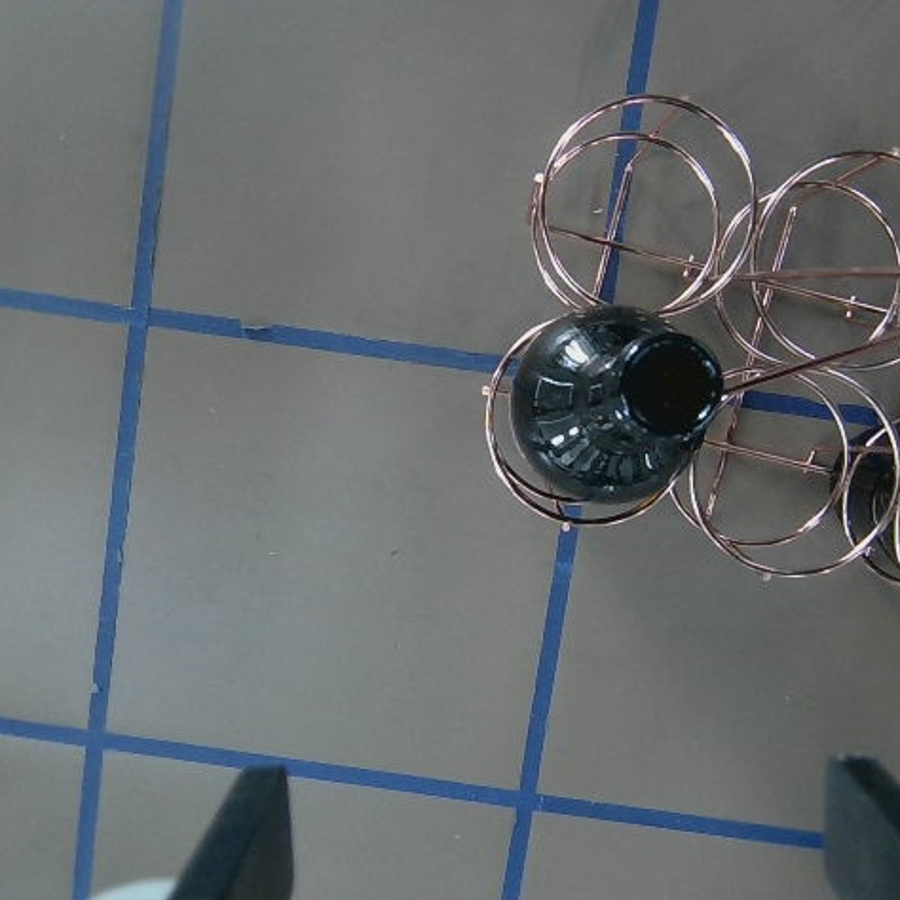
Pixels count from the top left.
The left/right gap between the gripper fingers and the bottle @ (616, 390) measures 20 mm to the right.
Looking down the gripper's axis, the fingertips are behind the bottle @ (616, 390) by 63 mm.
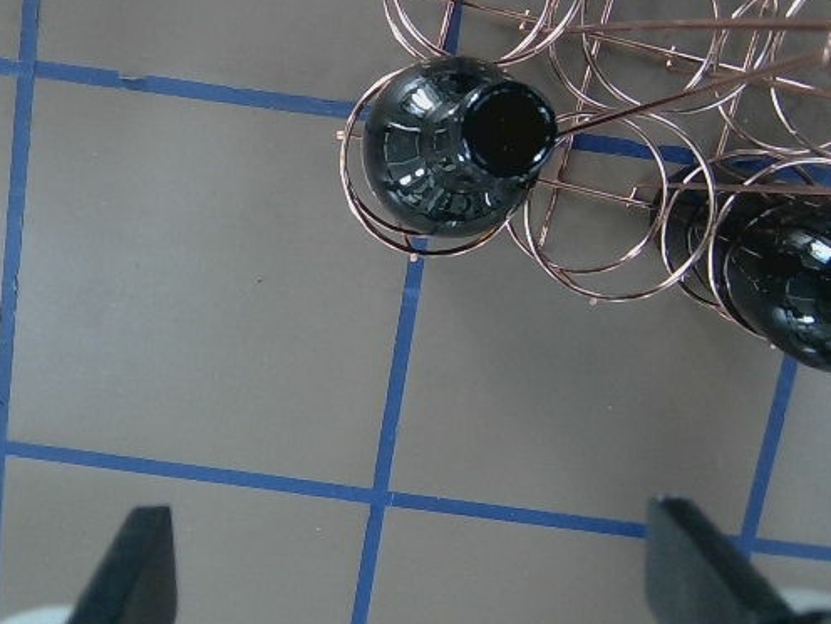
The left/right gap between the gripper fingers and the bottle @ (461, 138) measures 18 mm to the right.
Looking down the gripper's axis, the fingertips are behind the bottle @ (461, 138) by 54 mm.
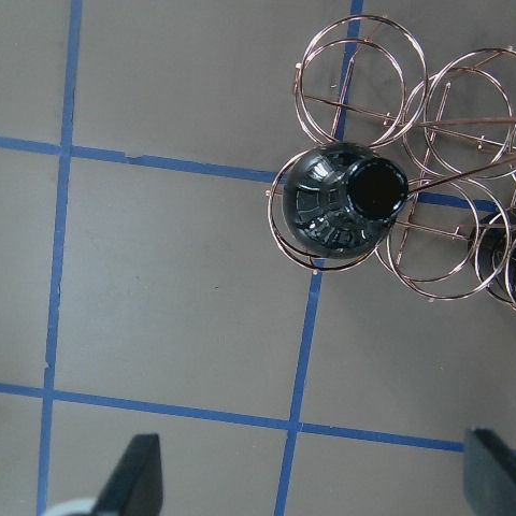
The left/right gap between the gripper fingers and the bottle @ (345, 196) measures 18 mm to the right.
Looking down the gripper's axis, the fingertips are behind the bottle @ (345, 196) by 53 mm.
